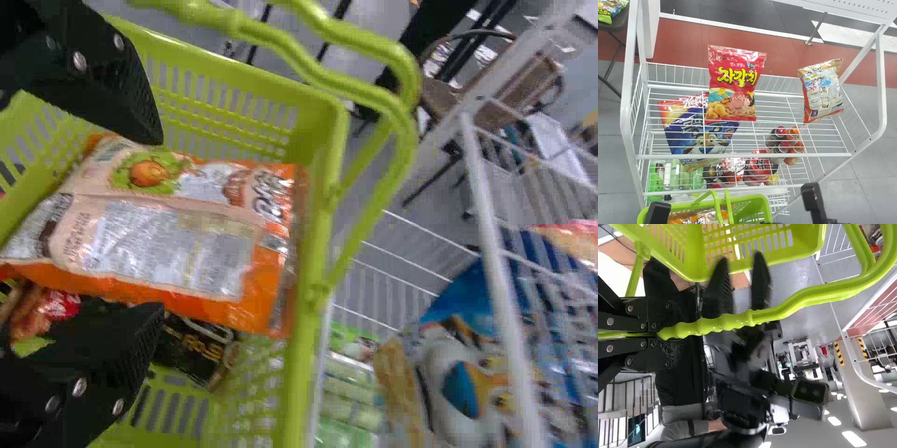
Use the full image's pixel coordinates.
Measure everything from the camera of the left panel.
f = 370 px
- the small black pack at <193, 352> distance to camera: 34.8 cm
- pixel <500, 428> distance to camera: 34.0 cm
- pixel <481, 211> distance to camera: 28.1 cm
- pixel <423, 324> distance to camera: 45.2 cm
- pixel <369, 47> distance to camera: 15.4 cm
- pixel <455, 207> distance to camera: 202.9 cm
